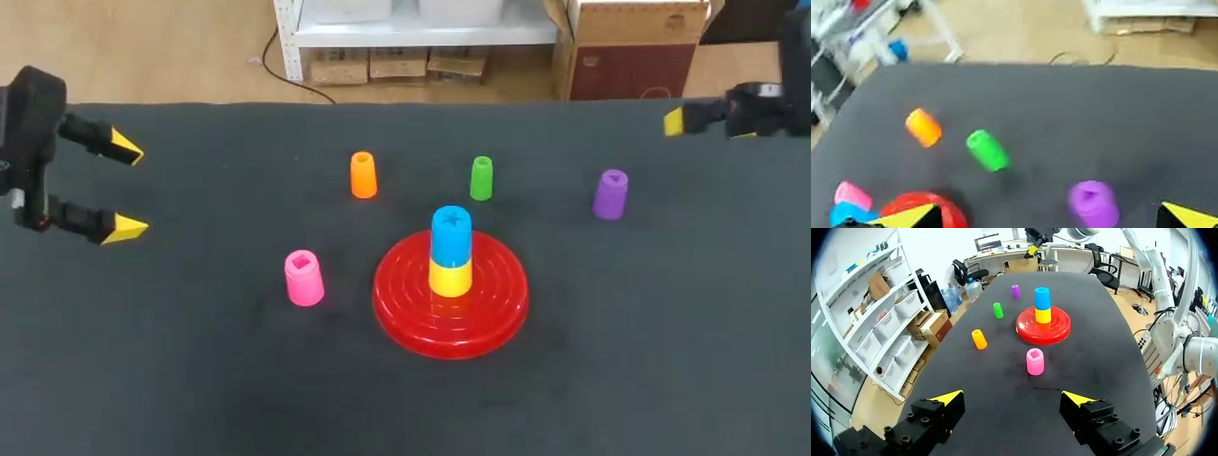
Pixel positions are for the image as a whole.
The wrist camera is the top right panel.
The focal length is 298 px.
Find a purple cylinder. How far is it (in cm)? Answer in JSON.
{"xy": [1093, 205], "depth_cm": 23.9}
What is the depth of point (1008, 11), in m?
2.554
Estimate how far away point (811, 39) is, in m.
1.609
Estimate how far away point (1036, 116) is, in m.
0.414
